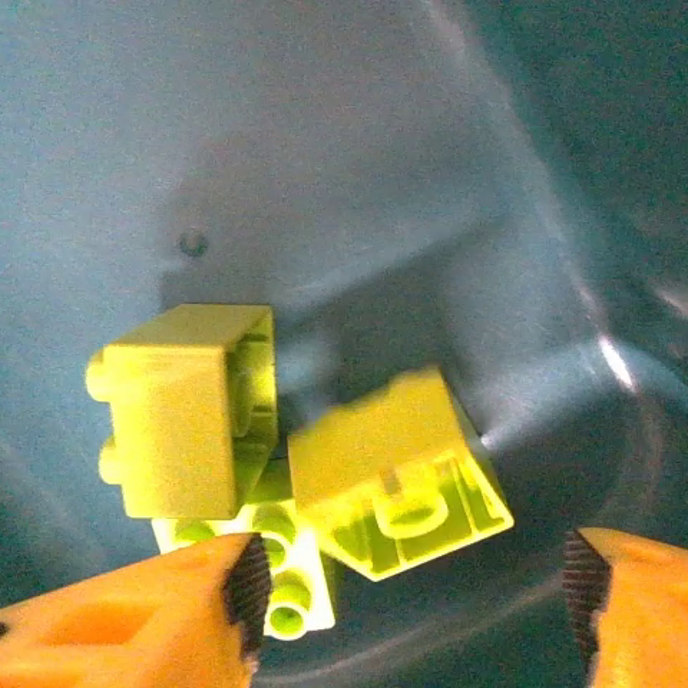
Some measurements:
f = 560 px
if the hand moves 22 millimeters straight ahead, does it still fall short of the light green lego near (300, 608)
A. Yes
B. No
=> B. No
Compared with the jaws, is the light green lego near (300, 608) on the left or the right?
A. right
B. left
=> B. left
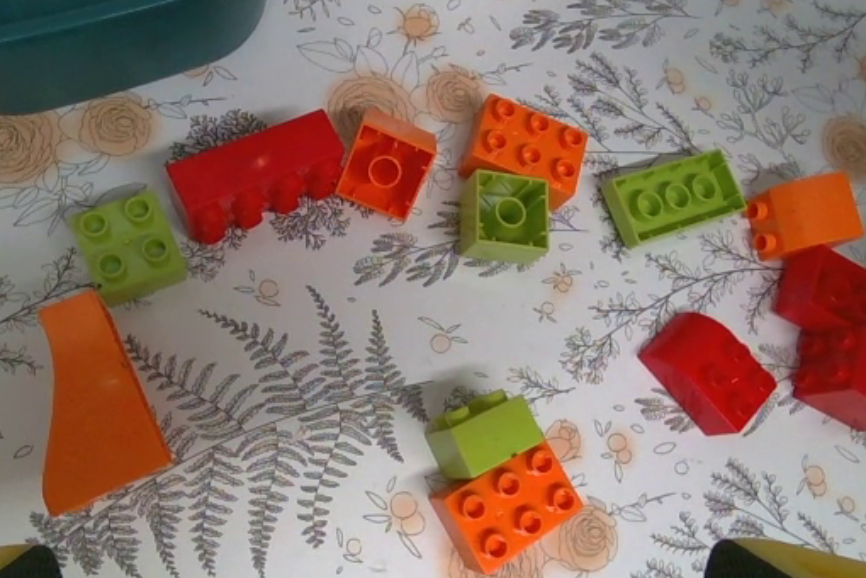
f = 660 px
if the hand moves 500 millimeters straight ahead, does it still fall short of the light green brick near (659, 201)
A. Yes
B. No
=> B. No
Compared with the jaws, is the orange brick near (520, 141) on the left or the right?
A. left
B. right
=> B. right
